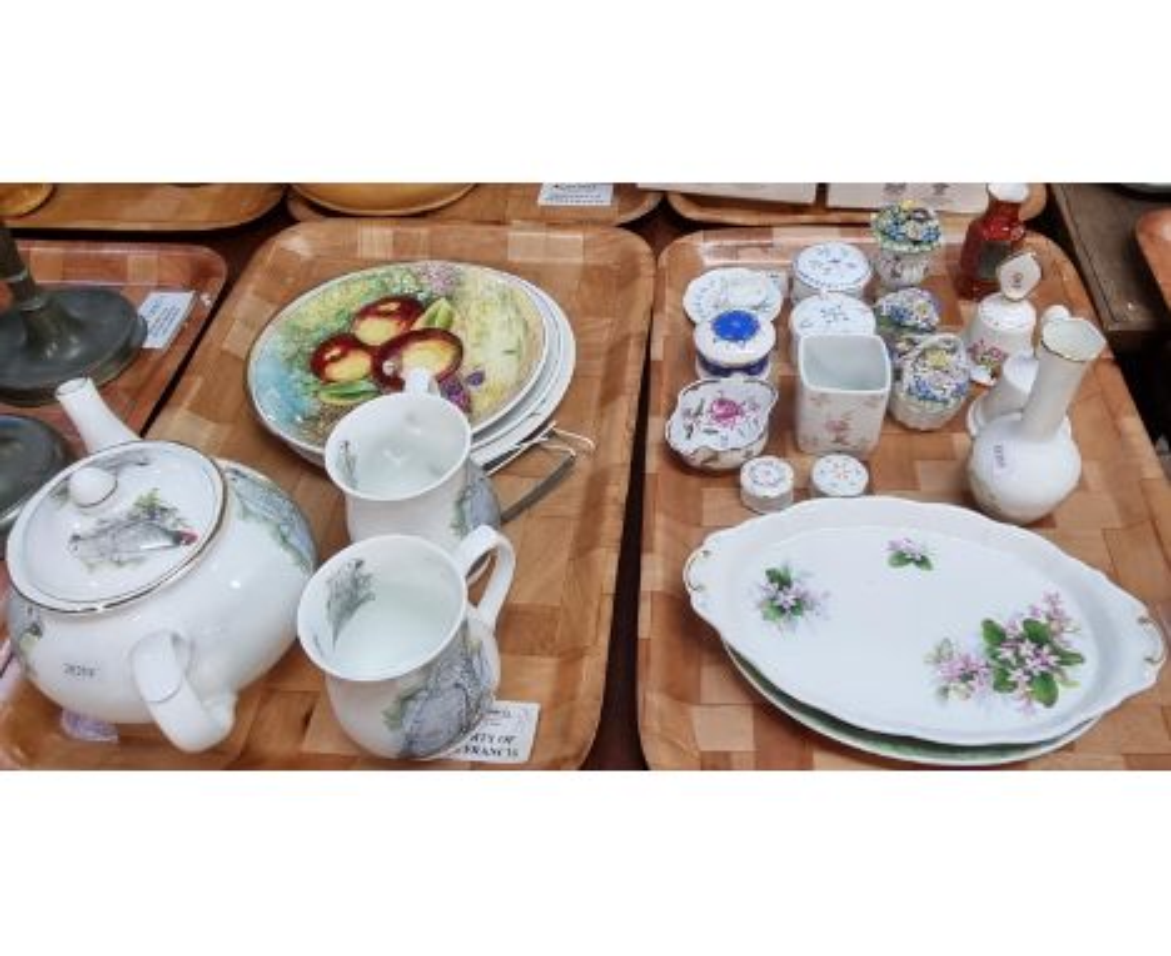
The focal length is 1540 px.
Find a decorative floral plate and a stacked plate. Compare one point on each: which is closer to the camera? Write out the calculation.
Decorative floral plate: at (924, 619), depth ~ 101.6 cm
Stacked plate: at (409, 331), depth ~ 117.1 cm
Compare the depths: 101.6 < 117.1
Closer: decorative floral plate
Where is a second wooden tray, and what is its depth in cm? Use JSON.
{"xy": [516, 208], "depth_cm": 131.3}
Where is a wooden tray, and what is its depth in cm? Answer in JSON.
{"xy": [804, 213], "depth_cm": 126.7}
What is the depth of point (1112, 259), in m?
1.212
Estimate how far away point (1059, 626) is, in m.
1.002
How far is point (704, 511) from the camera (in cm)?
108.3
